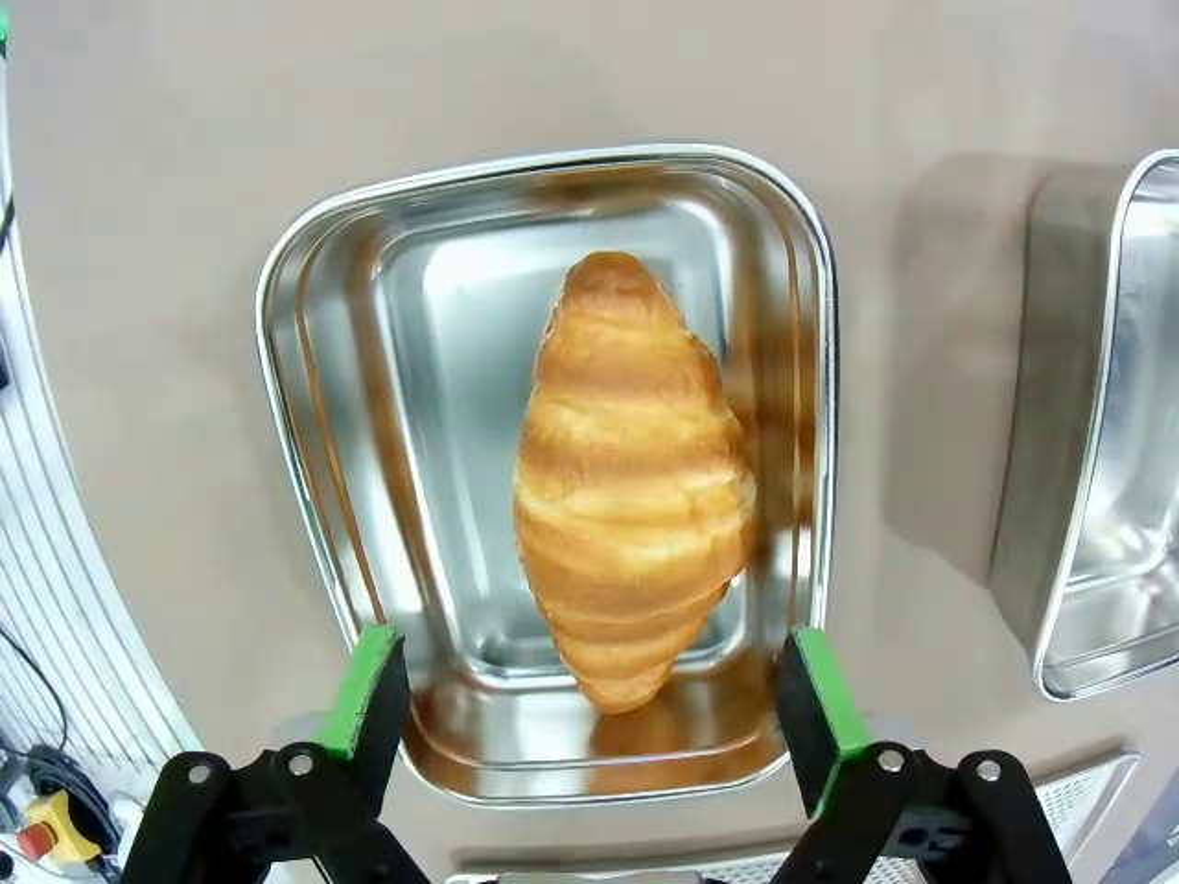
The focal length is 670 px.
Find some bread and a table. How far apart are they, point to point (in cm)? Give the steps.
Bread: at (630, 479), depth ≈ 16.4 cm
Table: at (150, 166), depth ≈ 17.3 cm
Difference across the image ≈ 18.7 cm
Depth difference = 17.3 - 16.4 = 0.9 cm
Straight-line distance = √(difference across the image² + depth difference²) = √(18.7² + 0.9²) = 18.7 cm
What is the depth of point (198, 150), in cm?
17.2
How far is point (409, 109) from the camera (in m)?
0.169
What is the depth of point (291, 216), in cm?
18.1
